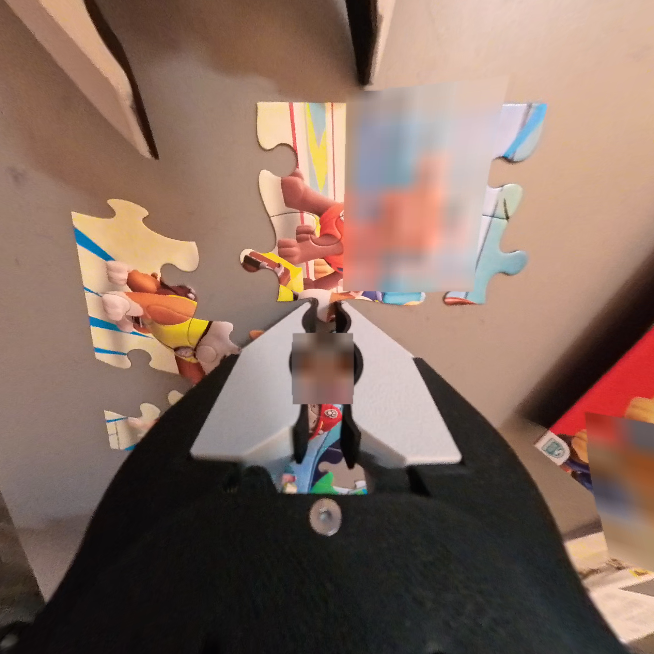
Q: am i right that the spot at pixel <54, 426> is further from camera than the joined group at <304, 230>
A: yes
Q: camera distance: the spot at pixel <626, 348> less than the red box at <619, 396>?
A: no
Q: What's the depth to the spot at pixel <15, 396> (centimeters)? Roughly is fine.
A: roughly 19 cm
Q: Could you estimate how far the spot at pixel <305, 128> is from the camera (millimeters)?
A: roughly 118 mm
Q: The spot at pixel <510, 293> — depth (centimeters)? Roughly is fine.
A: roughly 15 cm
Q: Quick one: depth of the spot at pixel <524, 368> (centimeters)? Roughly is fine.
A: roughly 18 cm
